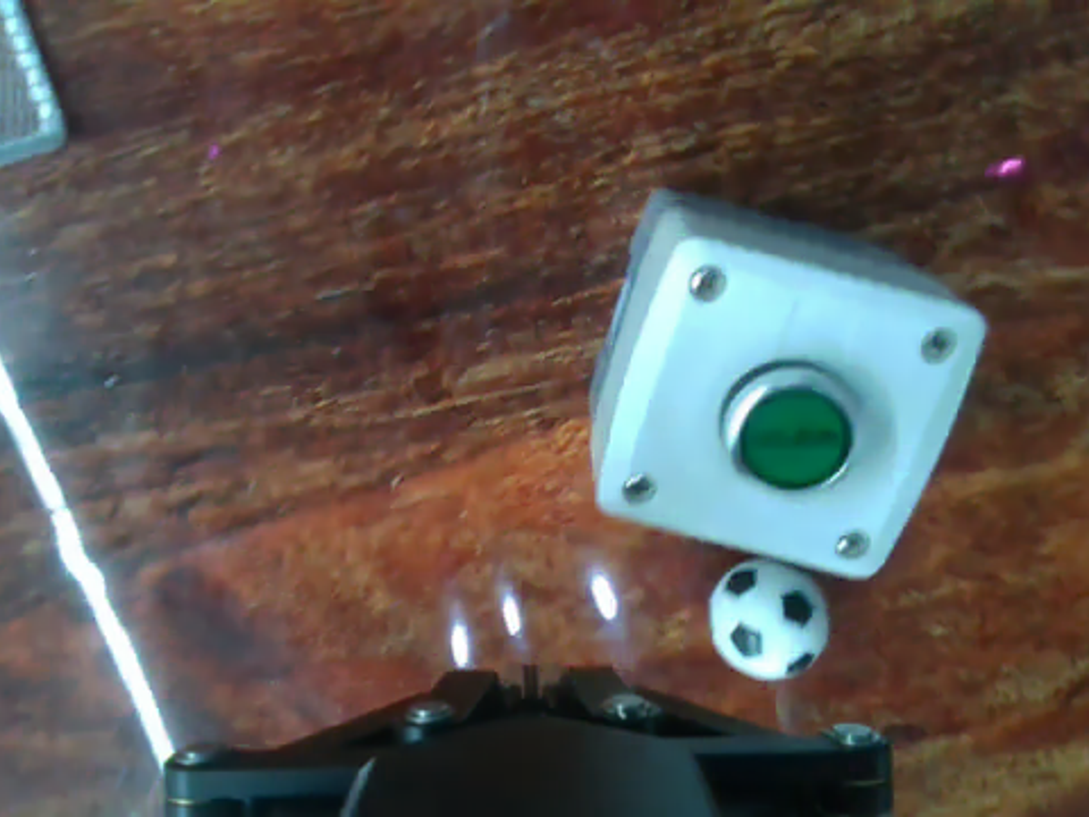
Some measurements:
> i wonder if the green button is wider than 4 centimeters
no
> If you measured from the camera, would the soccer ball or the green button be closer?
green button
